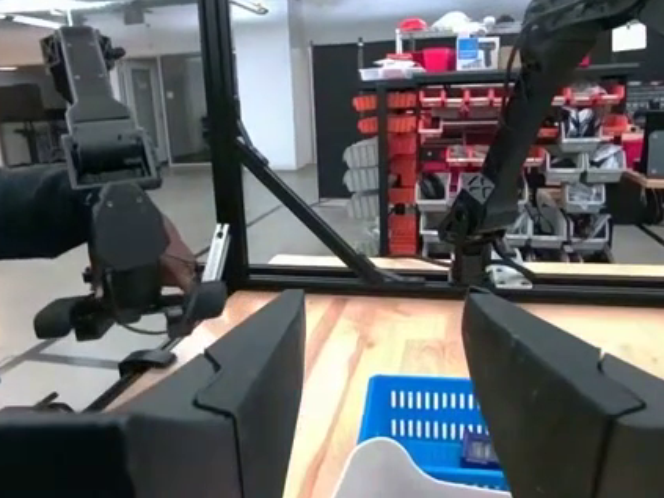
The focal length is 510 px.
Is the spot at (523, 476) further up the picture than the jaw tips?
No.
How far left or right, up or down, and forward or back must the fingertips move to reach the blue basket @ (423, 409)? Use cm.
You'd move 6.2 cm to the right, 23.1 cm down and 23.6 cm forward.
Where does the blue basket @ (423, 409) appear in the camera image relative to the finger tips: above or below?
The blue basket @ (423, 409) appears below the finger tips in the camera image.
